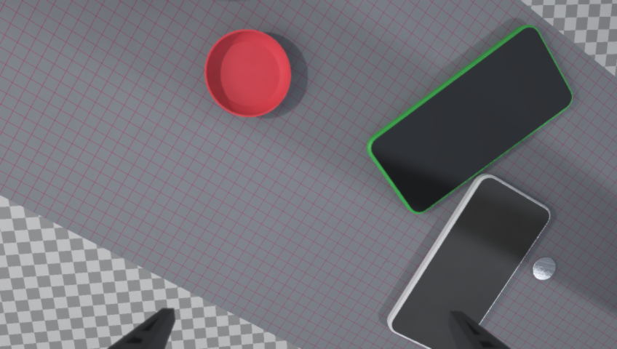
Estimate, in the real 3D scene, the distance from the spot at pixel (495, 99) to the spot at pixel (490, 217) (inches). 3.7
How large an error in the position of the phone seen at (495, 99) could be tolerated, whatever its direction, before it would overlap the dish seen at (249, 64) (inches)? 2.9
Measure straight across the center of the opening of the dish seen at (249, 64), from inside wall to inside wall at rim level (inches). 2.2
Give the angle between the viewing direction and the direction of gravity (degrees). 14
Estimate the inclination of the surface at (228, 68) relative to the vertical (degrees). 90
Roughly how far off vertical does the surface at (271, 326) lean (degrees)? 90
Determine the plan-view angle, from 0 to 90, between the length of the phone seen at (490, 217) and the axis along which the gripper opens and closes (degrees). 61
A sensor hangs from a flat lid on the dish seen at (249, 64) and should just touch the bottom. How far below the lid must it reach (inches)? 0.4
